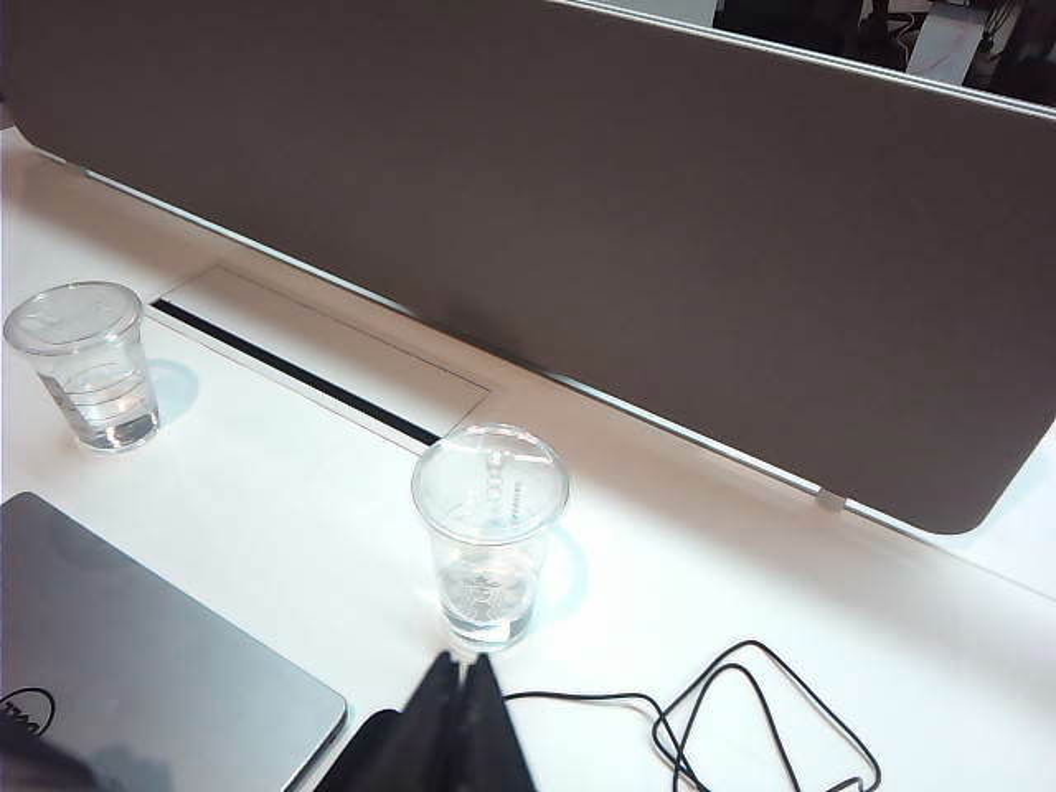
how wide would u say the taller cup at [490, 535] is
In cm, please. 7.9 cm
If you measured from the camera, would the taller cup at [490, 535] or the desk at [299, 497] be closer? the taller cup
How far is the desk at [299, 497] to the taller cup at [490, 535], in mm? 262 mm
